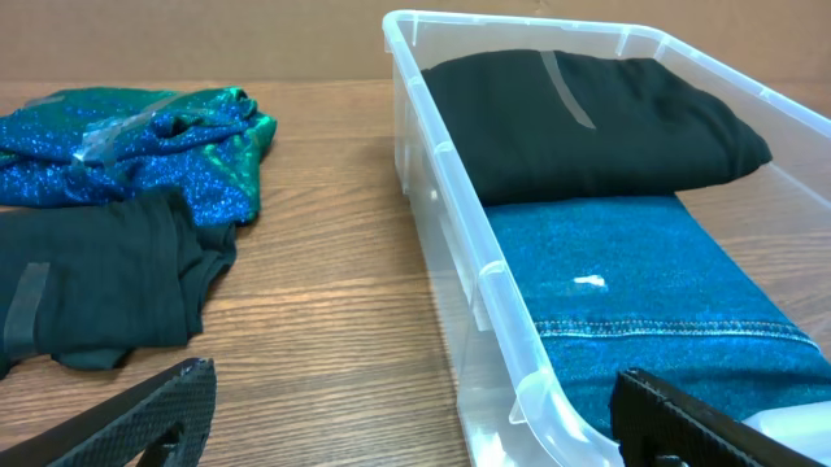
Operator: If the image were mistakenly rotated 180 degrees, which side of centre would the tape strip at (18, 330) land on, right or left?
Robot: right
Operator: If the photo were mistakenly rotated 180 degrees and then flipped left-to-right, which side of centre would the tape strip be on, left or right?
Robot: left
